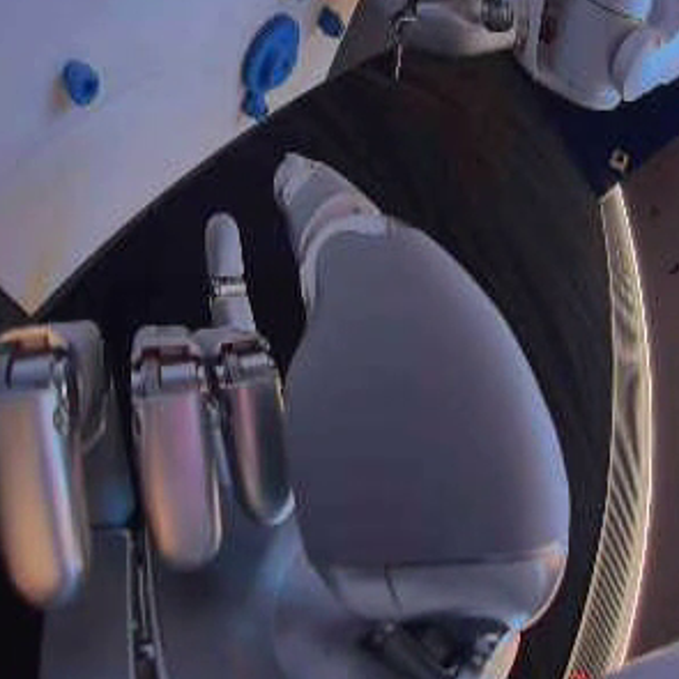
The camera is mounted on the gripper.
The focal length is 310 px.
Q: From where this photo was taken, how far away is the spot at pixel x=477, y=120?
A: ~124.1 centimeters
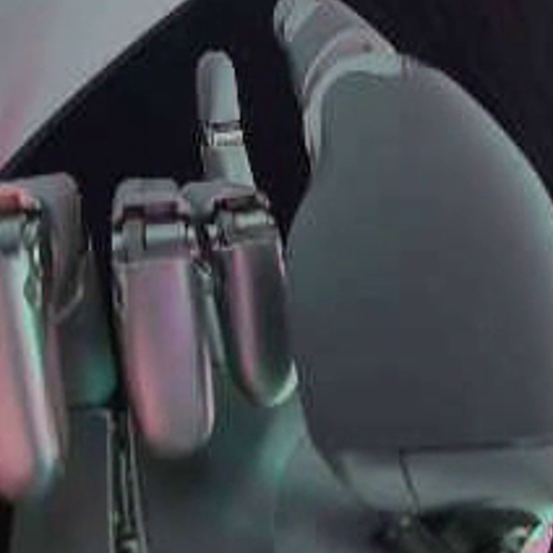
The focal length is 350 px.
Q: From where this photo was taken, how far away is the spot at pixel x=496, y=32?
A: ~82.8 centimeters
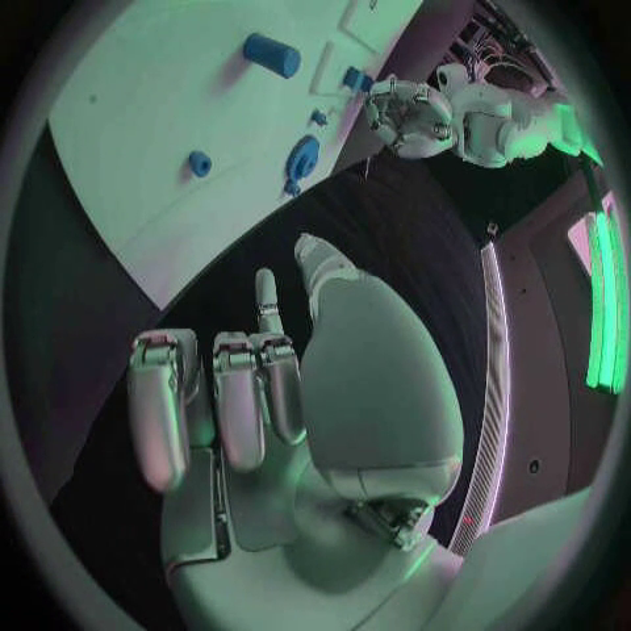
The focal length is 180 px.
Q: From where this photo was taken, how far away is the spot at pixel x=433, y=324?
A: ~88.0 centimeters
